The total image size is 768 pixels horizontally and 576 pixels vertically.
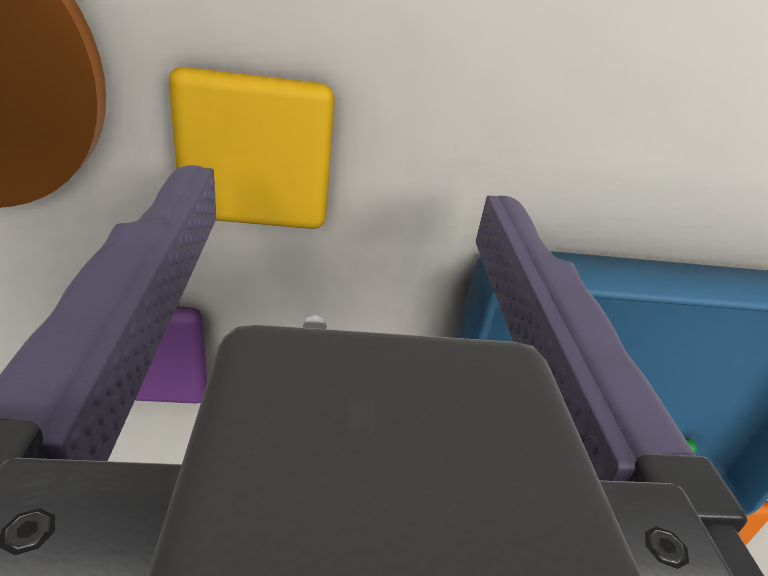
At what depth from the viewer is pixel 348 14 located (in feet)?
0.58

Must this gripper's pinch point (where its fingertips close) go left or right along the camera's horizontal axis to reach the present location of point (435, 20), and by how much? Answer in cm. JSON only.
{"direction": "right", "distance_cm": 2.7}

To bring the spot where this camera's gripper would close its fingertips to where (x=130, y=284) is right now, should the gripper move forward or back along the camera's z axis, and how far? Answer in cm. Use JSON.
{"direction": "back", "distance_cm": 6.1}

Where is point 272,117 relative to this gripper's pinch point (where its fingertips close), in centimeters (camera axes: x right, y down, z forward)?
(-2.8, -3.3, 1.7)

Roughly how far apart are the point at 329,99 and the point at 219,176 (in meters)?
0.05

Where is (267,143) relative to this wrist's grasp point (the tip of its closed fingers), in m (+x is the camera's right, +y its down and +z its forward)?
(-0.031, -0.025, 0.022)

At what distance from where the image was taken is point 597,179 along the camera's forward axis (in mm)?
214

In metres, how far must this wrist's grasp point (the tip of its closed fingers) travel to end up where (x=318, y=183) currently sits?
0.04

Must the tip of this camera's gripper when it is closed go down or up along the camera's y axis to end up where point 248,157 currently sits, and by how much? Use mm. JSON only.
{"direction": "up", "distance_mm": 21}

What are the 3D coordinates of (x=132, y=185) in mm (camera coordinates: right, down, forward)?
(-95, -39, 206)

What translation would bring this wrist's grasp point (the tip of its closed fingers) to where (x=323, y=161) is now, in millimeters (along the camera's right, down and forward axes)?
(-12, -20, 28)

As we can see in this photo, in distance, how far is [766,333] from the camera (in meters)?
0.26

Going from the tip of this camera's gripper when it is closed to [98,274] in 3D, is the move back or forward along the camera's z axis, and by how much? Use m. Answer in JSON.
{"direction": "back", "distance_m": 0.060}

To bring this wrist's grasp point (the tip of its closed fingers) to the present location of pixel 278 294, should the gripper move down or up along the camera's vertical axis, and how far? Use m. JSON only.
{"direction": "down", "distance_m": 0.028}

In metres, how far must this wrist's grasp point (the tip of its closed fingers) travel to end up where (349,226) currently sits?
0.05

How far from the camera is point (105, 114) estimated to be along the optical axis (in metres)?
0.19

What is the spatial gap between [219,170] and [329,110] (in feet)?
0.15

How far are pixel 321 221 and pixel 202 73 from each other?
0.212 feet

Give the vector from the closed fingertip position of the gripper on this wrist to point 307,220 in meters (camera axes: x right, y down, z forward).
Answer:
(-0.019, -0.001, 0.040)

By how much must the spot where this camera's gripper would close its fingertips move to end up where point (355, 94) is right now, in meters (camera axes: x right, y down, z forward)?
(0.000, -0.043, 0.024)
